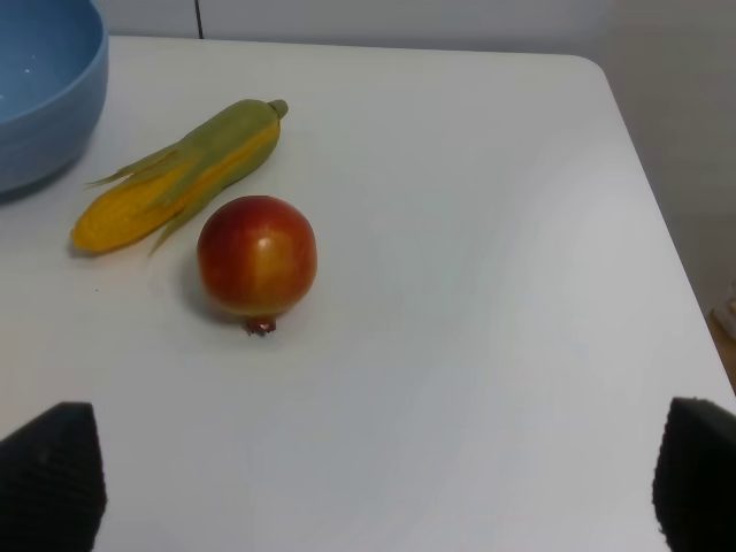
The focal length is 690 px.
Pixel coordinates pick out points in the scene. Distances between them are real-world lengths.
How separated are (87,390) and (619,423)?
323 millimetres

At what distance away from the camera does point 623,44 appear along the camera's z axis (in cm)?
67.7

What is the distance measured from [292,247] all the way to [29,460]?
332mm

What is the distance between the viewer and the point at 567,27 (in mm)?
662

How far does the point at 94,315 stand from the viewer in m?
0.456

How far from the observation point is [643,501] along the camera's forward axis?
0.394 meters

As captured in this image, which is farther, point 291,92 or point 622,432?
point 291,92

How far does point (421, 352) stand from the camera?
45.1cm

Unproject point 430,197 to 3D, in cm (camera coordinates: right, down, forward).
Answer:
(5.1, -6.5, 54.4)

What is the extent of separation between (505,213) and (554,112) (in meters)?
0.142

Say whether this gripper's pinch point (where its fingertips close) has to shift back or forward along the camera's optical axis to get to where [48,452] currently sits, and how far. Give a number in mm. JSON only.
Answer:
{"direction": "back", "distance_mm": 20}

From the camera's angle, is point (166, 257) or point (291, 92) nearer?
point (166, 257)

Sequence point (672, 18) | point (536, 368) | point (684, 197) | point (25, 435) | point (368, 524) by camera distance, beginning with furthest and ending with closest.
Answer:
point (684, 197), point (672, 18), point (536, 368), point (368, 524), point (25, 435)

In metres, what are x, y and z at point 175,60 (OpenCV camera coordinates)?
(-0.172, -0.199, 0.632)

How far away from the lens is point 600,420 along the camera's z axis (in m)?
0.426

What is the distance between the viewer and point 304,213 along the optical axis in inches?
20.69

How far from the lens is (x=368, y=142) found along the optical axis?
58.1 centimetres

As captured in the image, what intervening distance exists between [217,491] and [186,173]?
0.726 feet

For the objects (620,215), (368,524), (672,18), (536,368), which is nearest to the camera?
(368,524)

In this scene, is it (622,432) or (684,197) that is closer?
(622,432)

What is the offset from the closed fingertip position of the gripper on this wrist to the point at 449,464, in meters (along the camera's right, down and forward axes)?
(0.044, 0.076, 0.283)

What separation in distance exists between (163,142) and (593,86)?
389 millimetres

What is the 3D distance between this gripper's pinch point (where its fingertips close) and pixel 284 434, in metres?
0.301

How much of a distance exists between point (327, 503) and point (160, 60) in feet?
1.434

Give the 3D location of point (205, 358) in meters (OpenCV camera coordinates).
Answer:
(-0.101, 0.049, 0.440)

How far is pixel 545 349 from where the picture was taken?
0.458m

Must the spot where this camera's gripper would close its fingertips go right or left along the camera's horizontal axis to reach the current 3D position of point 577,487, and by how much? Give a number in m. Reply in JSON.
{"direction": "right", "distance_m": 0.116}
